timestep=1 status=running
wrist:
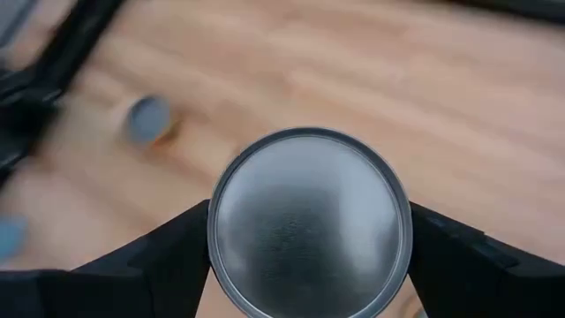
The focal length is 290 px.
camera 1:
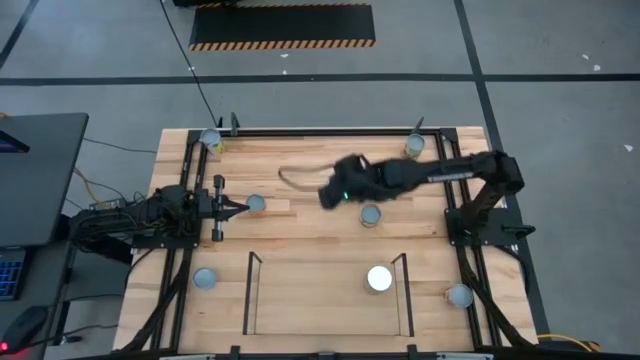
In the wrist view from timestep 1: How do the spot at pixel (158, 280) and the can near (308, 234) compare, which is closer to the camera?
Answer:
the spot at pixel (158, 280)
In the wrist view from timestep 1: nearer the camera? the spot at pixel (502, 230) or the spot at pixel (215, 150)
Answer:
the spot at pixel (502, 230)
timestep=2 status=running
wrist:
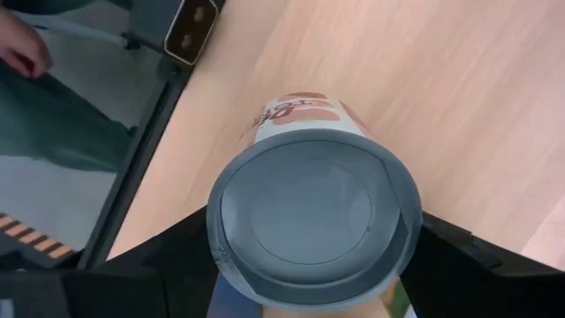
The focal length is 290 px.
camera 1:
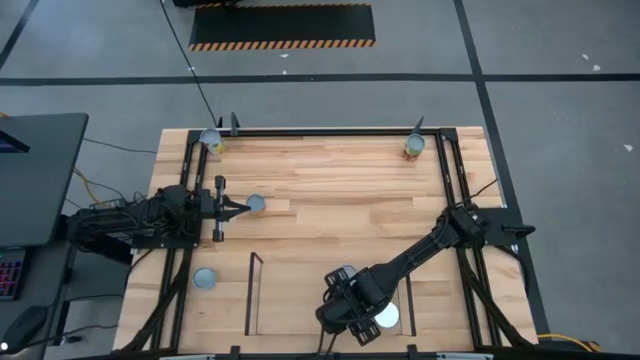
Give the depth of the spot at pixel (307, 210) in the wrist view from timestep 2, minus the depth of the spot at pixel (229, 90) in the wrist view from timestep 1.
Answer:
-11.3 in
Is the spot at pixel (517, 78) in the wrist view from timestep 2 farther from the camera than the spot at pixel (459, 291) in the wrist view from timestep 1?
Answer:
yes
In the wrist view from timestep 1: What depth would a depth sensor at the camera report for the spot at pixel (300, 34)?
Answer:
14.7 in
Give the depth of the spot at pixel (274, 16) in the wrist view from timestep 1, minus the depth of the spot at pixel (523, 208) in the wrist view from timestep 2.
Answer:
8.5 in
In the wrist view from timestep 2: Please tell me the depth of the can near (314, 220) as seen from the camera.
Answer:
3.6 in
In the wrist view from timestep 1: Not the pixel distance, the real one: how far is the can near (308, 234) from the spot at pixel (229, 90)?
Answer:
12.2 in
